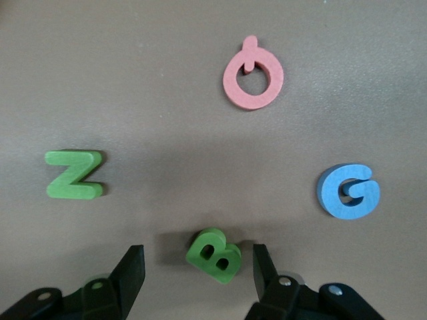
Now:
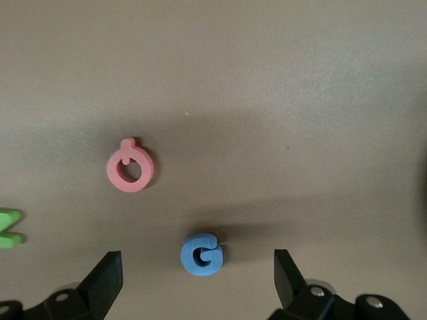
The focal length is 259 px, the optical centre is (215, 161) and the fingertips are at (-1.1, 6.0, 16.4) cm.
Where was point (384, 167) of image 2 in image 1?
out of view
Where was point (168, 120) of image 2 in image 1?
[300, 11]
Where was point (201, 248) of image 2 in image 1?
[351, 180]
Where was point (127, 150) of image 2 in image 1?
[251, 51]
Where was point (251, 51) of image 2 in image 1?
out of view
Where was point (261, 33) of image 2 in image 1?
out of view
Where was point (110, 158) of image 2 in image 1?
[228, 63]
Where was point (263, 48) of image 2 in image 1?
out of view
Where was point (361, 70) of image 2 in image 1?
out of view
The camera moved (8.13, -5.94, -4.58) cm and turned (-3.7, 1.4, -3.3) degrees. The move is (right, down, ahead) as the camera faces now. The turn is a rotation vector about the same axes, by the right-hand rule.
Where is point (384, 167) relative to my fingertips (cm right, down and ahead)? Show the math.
In image 1: out of view, so can't triangulate
Depth by eye ≈ 17.8 cm
Right of the camera ≈ 11.8 cm
Down from the camera ≈ 0.5 cm
Offset = (right, down, depth) − fingertips = (11.8, 0.5, 17.8) − (-1.1, 6.0, 16.4) = (12.9, -5.5, 1.4) cm
Between the fingers? no
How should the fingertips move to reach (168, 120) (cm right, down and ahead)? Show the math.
In image 1: (300, 11)
Lens distortion: small
Without the rotation = (300, 11) rotated by (3.7, -1.4, 3.3) degrees = (306, -6)
Disparity in x = 306 − 168 = 138 px
Pixels from centre = 306 − 215 = 91 px
Depth = (focal length × move right − pixels from centre × move ahead) / disparity = (259 × 8.13 − 91 × (-4.58)) / 138 = (2105.67 − (-416.78)) / 138 = 2522.45 / 138 = 18.3 cm
Right of the camera = (x − centre x) × depth / focal length = (168 − 215) × 18.3 / 259 = -3.3 cm
Down from the camera = (y − centre y) × depth / focal length = (120 − 161) × 18.3 / 259 = -2.9 cm
Offset = (right, down, depth) − fingertips = (-3.3, -2.9, 18.3) − (-1.1, 6.0, 16.4) = (-2.2, -8.9, 1.9) cm
Between the fingers? no
